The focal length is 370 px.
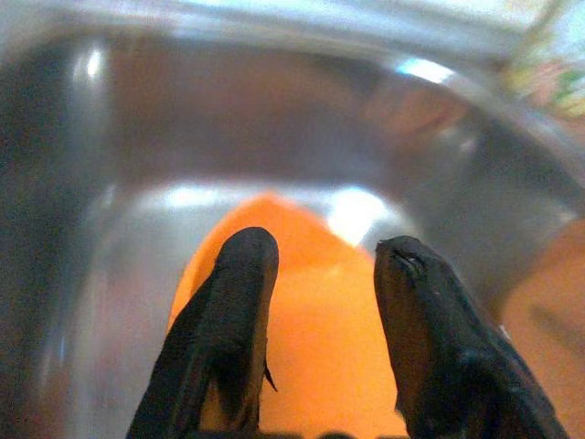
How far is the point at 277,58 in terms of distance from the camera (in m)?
0.265

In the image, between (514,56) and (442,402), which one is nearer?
(442,402)

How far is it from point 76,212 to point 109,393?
115 mm

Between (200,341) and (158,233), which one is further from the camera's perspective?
(158,233)

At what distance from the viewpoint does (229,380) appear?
62 mm

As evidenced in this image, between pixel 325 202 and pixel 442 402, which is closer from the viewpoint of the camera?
pixel 442 402

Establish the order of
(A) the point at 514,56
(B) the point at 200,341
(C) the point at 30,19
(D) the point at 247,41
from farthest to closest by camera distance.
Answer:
1. (A) the point at 514,56
2. (D) the point at 247,41
3. (C) the point at 30,19
4. (B) the point at 200,341

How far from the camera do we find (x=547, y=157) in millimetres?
262

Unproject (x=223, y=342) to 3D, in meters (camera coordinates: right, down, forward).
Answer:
(-0.012, 0.020, 0.061)

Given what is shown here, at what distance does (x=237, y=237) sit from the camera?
0.297ft

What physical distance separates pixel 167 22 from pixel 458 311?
0.257 m

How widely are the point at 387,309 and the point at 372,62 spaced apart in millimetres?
241

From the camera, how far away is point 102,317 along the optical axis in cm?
24.4

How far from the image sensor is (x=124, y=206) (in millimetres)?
273

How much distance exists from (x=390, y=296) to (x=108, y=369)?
213mm

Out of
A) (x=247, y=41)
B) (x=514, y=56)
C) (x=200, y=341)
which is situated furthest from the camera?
(x=514, y=56)

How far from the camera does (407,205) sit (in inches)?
14.34

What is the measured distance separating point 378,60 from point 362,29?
5.1cm

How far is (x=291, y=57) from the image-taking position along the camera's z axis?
267mm

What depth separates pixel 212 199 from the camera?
12.51 inches

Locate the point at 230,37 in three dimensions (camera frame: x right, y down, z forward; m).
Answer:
(-0.044, -0.125, 0.252)

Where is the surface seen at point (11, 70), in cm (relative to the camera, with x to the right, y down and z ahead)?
(-13.4, -7.1, 17.3)

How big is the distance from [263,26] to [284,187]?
13.3 cm
